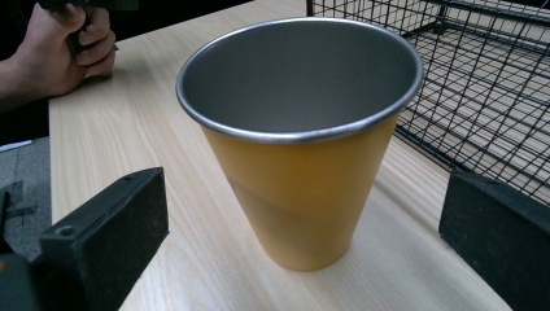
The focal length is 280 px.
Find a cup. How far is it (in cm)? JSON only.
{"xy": [298, 141], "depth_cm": 7.3}
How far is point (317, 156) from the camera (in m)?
0.080
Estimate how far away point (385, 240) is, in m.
0.169
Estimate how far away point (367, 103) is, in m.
0.130
